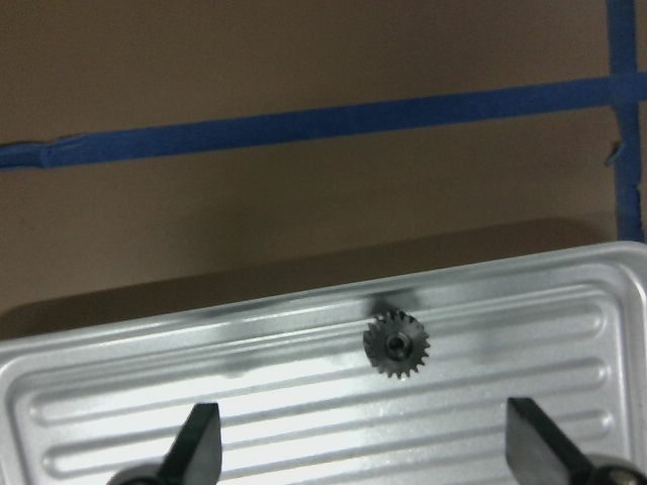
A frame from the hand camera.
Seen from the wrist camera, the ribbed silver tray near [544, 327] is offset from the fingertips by 3 inches right.
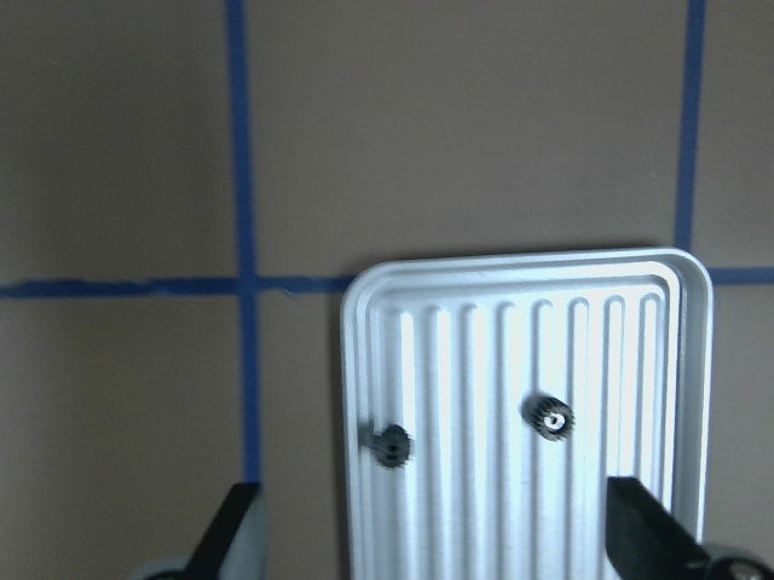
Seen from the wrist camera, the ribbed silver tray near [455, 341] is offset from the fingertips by 1 inch right.
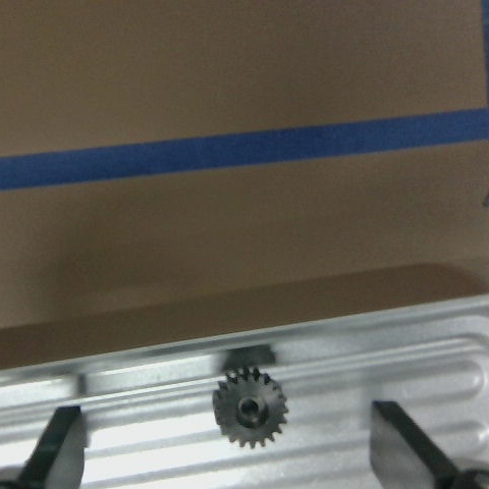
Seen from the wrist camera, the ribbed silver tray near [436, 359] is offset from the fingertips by 3 inches right.
